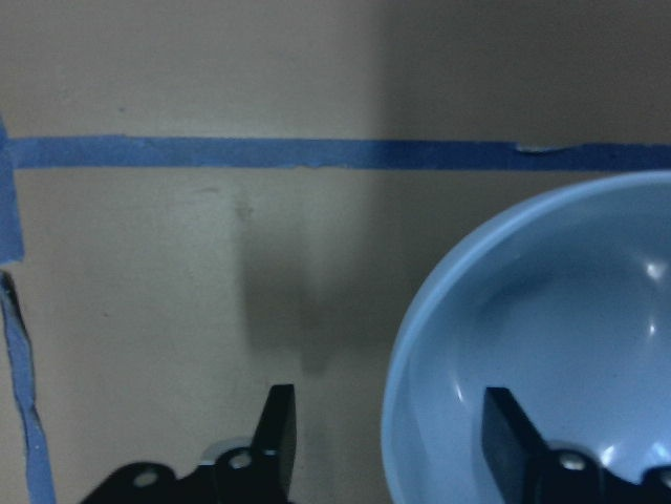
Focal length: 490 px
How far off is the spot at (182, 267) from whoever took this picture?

17.5 cm.

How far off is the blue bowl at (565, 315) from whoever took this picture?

17.1 cm.

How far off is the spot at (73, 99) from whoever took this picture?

15.9 cm.

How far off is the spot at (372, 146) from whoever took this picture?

16.7 cm.

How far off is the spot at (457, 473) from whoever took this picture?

16.4 cm.

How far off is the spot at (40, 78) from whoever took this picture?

15.7 cm.

